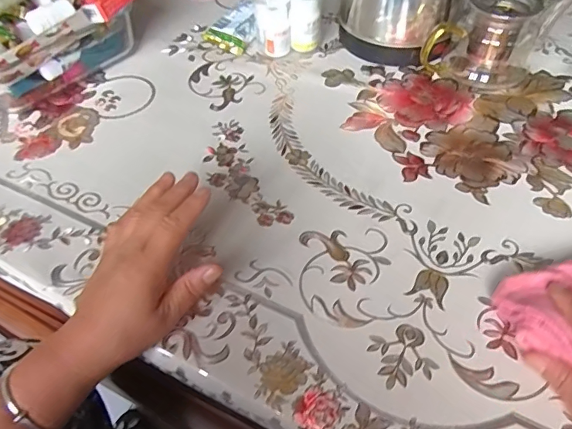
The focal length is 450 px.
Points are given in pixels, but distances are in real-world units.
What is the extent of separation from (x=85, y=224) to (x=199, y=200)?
142 millimetres

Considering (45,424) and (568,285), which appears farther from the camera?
(568,285)

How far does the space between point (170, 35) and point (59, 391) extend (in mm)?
508

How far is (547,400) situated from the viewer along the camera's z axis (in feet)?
1.005

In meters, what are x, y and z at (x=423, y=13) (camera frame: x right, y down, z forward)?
(0.163, -0.236, 0.557)

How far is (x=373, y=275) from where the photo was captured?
38.2 cm

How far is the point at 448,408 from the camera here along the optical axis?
1.001ft

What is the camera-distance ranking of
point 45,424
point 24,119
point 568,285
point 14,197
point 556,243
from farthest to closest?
point 24,119, point 14,197, point 556,243, point 568,285, point 45,424

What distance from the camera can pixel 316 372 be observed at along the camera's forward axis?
326 millimetres

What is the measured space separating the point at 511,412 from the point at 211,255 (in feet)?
0.877

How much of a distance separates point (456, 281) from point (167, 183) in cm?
25.7

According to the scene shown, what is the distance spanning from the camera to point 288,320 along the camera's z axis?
1.167ft

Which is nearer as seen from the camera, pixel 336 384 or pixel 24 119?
pixel 336 384

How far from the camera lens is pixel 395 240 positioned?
40.4cm

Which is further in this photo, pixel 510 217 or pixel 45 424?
pixel 510 217

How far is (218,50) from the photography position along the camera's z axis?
617 mm

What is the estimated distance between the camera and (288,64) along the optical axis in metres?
0.590

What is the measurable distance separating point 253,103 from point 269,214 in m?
0.175

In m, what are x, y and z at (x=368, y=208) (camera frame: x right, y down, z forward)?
(0.079, -0.004, 0.429)

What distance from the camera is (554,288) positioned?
33.9 cm

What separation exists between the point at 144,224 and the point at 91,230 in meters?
0.102

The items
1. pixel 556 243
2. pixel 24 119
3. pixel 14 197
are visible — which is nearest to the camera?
pixel 556 243

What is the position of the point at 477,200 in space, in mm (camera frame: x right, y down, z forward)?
(184, -12, 432)
